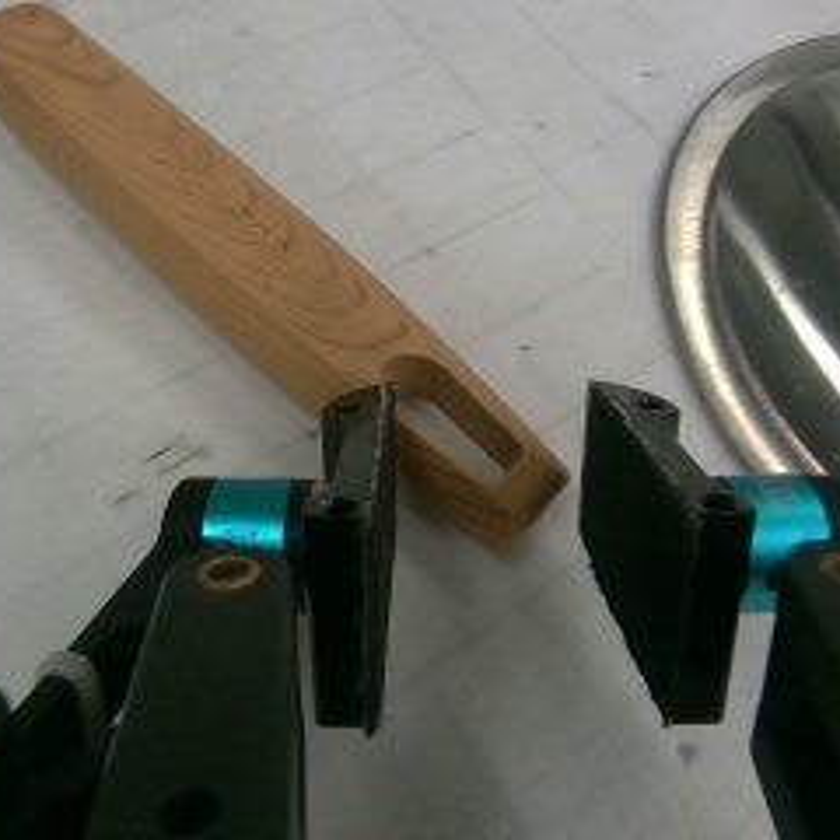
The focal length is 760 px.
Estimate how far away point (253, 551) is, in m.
0.066
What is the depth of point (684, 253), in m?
0.136
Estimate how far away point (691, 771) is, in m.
0.100
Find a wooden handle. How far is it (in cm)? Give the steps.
Pixel: (232, 225)
Edges: (209, 320), (302, 215)
Size in the image = sqrt((302 - 209)**2 + (320 - 215)**2) = 140 px
Real size ~ 2.2 cm
Depth = focal length * real size / size in the image = 760 * 2.2 / 140 = 11.9 cm
